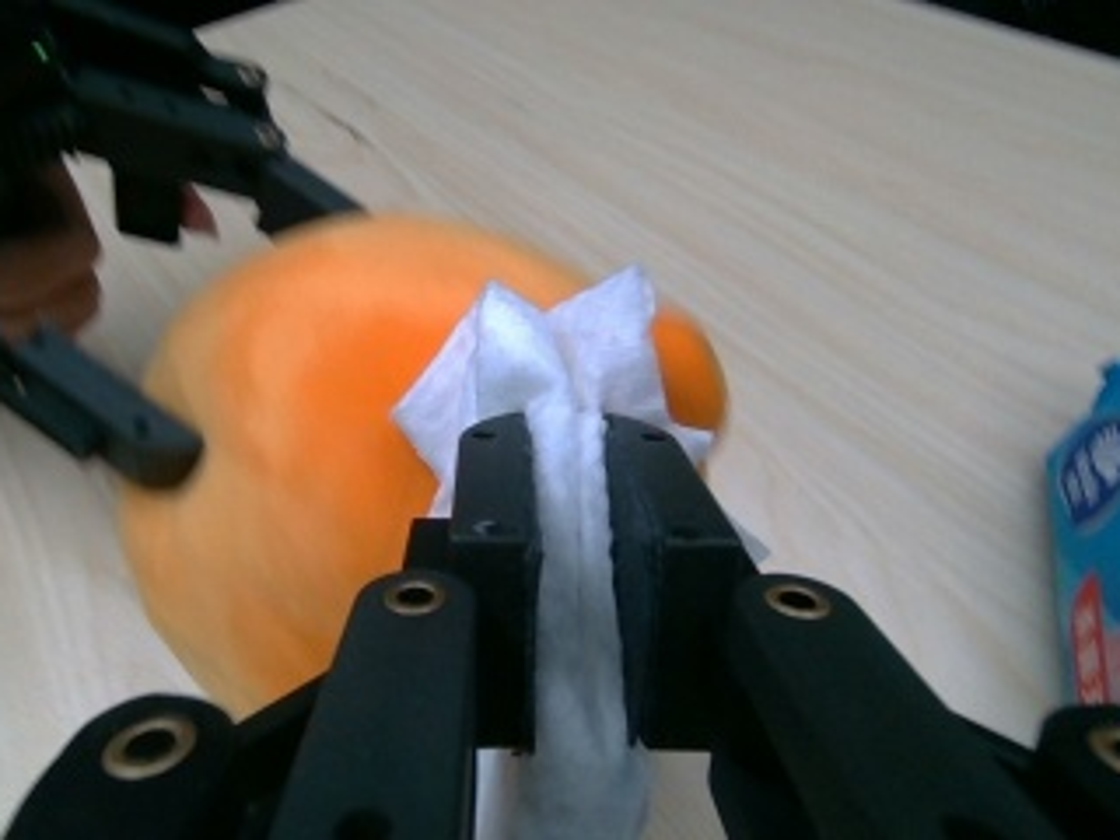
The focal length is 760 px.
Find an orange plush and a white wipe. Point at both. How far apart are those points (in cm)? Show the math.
Orange plush: pixel (302, 341), depth: about 12.9 cm
White wipe: pixel (554, 365), depth: about 10.7 cm
Offset across the image: about 4.1 cm
Depth offset = 12.9 - 10.7 = 2.2 cm
Total distance = sqrt(offset across the image^2 + depth offset^2) = sqrt(4.1^2 + 2.2^2) = 4.7 cm
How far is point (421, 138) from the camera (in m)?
0.386
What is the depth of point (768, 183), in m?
0.341
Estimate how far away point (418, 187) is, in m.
0.358
